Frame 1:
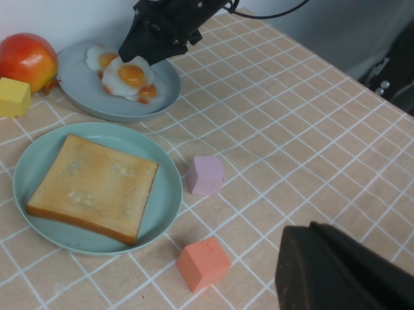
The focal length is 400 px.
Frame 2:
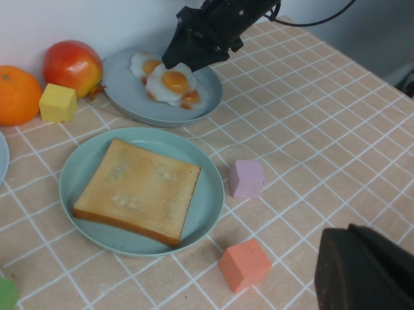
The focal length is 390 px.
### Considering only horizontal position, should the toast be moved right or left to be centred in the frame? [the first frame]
Right.

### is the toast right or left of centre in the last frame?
Left.

